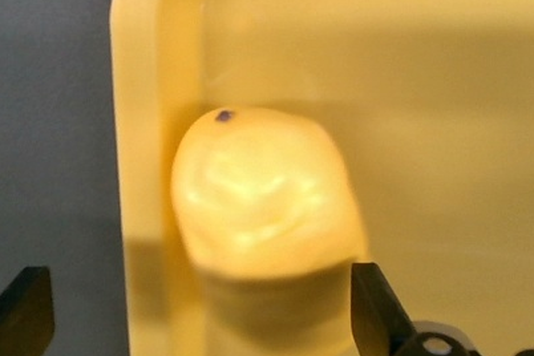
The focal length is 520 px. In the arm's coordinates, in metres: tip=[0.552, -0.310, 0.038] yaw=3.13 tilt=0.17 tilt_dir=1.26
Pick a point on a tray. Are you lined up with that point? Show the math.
Tray: at (152, 45)
Where the gripper would land: (202, 298)
Offset right in the picture ≈ -0.015 m
Offset up in the picture ≈ 0.080 m
Picture right, in the arm's axes = (cos(yaw), sin(yaw)) = (cos(3.13), sin(3.13)) = (-1.000, 0.012)
Picture up, in the arm's axes = (-sin(yaw), cos(yaw)) = (-0.012, -1.000)
Move = offset right × picture right + offset up × picture up = -0.015 × (-1.000, 0.012) + 0.080 × (-0.012, -1.000) = (0.014, -0.080) m
Target = tip + move = (0.552, -0.310) + (0.014, -0.080) = (0.566, -0.390) m
Length of the move = √(0.014² + (-0.080)²) = 0.081 m
Lined up (within 0.02 m)? 0.081 ≥ 0.02, so no
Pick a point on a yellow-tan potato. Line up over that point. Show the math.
Yellow-tan potato: at (265, 191)
Where the gripper would land: (202, 298)
Offset right in the picture ≈ 0.020 m
Offset up in the picture ≈ 0.040 m
Picture right, in the arm's axes = (cos(yaw), sin(yaw)) = (cos(3.13), sin(3.13)) = (-1.000, 0.012)
Picture up, in the arm's axes = (-sin(yaw), cos(yaw)) = (-0.012, -1.000)
Move = offset right × picture right + offset up × picture up = 0.020 × (-1.000, 0.012) + 0.040 × (-0.012, -1.000) = (-0.020, -0.040) m
Target = tip + move = (0.552, -0.310) + (-0.020, -0.040) = (0.532, -0.350) m
Length of the move = √((-0.020)² + (-0.040)²) = 0.045 m
Lined up already (within 0.02 m)? 0.045 ≥ 0.02, so no
